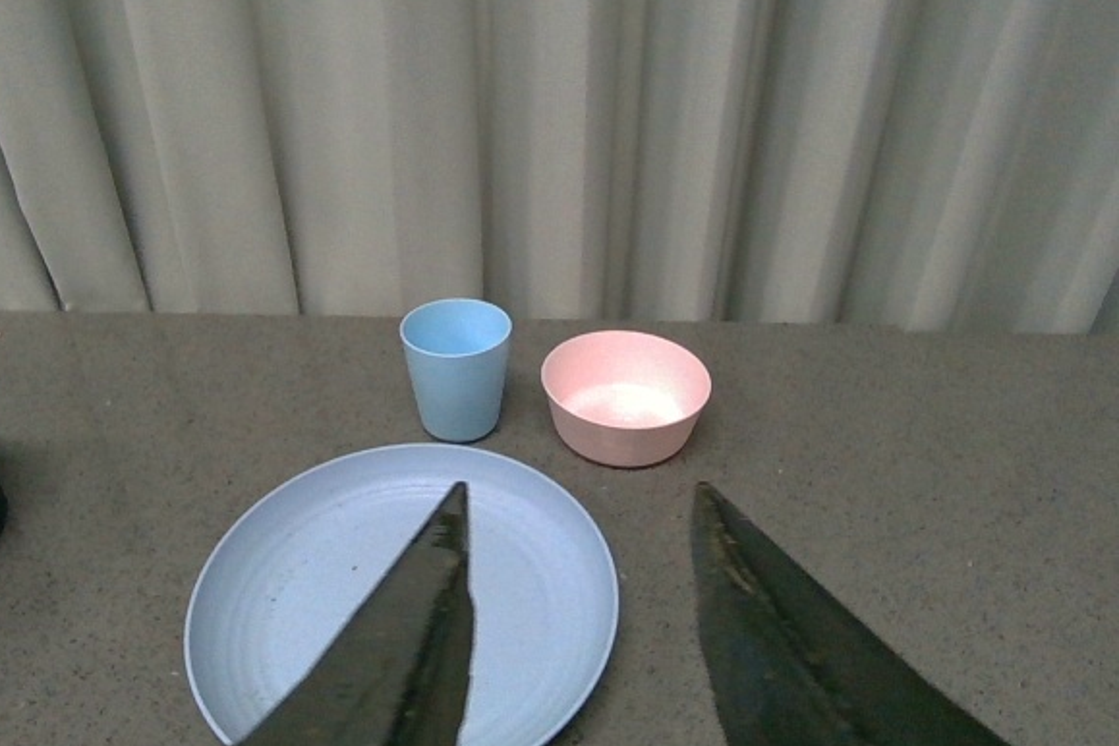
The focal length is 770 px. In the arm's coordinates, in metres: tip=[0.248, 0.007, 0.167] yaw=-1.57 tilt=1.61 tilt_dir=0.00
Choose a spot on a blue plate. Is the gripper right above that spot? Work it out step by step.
Blue plate: pixel (300, 590)
Where the gripper would land: below the picture
Gap right in the picture ≈ -0.130 m
Gap up in the picture ≈ 0.240 m
Picture right, in the arm's axes = (cos(yaw), sin(yaw)) = (cos(-1.57), sin(-1.57)) = (0.001, -1.000)
Picture up, in the arm's axes = (-sin(yaw), cos(yaw)) = (1.000, 0.001)
Move = gap right × picture right + gap up × picture up = -0.130 × (0.001, -1.000) + 0.240 × (1.000, 0.001) = (0.240, 0.130) m
Target = tip + move = (0.248, 0.007) + (0.240, 0.130) = (0.488, 0.137) m
Distance to move = √(0.240² + 0.130²) = 0.273 m
Lined up (within 0.02 m)? 0.273 ≥ 0.02, so no
